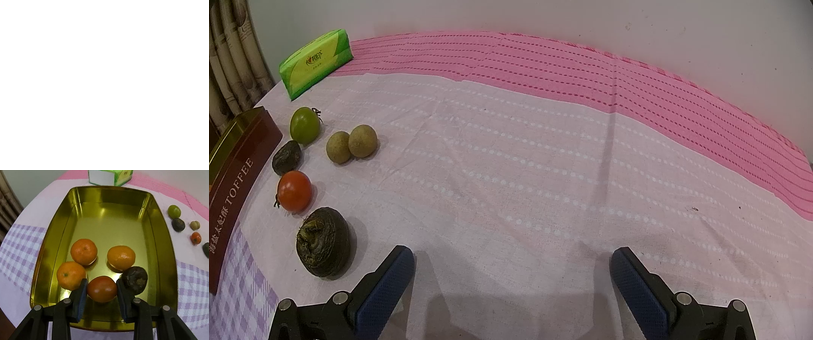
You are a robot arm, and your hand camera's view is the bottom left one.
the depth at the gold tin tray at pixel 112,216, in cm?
19.6
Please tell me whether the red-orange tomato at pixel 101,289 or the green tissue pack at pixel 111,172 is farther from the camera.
green tissue pack
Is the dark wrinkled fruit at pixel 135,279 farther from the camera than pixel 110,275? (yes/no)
No.
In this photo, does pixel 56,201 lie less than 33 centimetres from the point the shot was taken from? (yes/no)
Yes.
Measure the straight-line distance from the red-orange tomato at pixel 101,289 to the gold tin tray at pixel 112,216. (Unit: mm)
150
